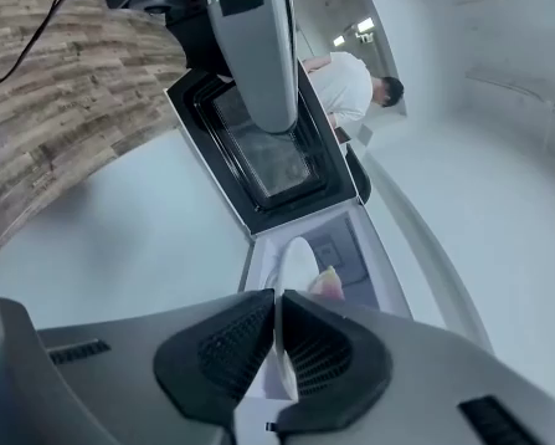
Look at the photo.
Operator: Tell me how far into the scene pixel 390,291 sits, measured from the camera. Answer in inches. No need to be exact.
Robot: 8
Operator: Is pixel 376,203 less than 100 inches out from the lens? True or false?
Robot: true
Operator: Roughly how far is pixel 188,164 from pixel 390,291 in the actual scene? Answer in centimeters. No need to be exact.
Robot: 38
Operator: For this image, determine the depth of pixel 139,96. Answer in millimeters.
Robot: 1022
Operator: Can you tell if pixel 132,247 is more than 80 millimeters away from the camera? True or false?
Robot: true
